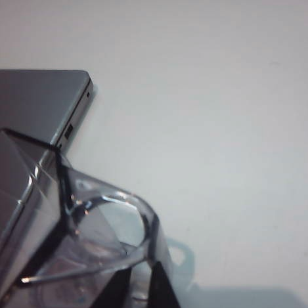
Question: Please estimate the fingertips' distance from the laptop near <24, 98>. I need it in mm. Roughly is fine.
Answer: Approx. 236 millimetres.

